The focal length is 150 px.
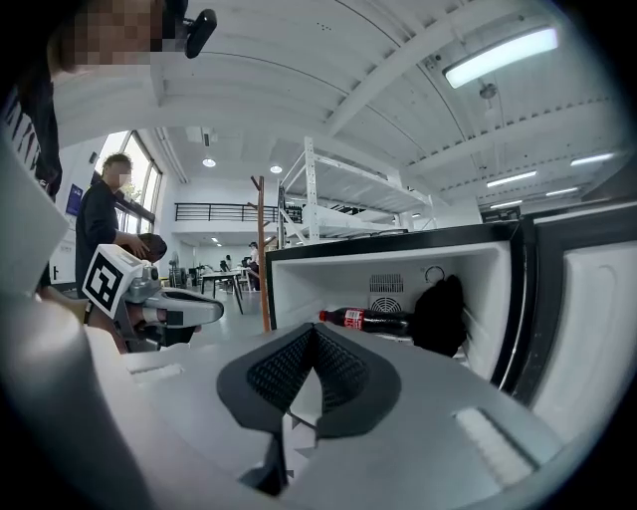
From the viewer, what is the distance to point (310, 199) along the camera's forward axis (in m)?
0.823

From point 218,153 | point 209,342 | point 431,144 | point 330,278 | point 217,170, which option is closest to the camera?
point 330,278

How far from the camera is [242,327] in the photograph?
1.902 metres

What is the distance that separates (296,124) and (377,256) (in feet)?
6.346

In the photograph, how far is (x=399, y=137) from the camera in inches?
70.83

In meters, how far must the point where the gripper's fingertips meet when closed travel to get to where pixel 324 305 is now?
0.352

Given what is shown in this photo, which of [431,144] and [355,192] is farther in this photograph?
[431,144]

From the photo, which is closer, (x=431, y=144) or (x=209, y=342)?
(x=209, y=342)

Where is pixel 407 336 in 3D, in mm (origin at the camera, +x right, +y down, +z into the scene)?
(199, 189, 277)

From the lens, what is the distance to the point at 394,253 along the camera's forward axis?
0.586 ft

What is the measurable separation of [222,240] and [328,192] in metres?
5.805

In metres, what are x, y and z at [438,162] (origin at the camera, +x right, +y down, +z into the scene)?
(2.253, -1.634, 2.113)

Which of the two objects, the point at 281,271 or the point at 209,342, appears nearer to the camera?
the point at 281,271

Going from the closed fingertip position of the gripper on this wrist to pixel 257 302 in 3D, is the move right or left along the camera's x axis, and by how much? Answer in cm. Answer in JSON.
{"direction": "left", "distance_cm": 134.9}

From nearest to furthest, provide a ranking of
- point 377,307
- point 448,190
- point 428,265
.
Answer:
point 428,265, point 377,307, point 448,190

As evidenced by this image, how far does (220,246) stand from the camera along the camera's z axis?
552.3 centimetres

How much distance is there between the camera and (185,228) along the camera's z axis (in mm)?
4937

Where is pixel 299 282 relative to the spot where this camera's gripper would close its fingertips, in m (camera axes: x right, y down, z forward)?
(-0.037, 0.023, 0.250)

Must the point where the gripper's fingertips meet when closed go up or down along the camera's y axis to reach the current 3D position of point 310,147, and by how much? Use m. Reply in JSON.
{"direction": "up", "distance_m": 0.709}

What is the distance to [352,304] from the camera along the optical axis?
421 mm

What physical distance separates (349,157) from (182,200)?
6.863 metres

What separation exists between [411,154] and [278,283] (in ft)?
10.350

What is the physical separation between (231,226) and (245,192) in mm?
1610

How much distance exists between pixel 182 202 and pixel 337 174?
281.09 inches

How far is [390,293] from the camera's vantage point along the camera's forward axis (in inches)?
14.27

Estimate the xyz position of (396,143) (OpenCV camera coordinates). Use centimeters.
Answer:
(126.6, -170.4, 194.2)

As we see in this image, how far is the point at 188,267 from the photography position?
500.8 centimetres
